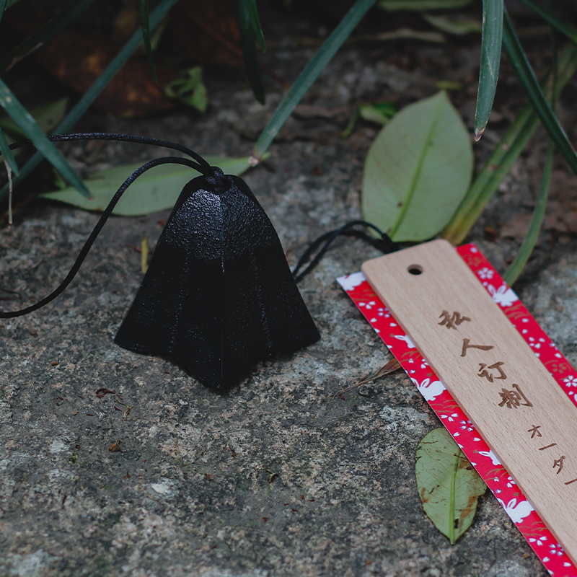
- object width the fallen leaf seen at x=417, y=171: 0.038 m.
- the green leaf seen at x=143, y=188 depth (from camera): 0.300 m.
- dist the green plant stem seen at x=544, y=192 to the small twig seen at x=372, y=377: 0.089 m.
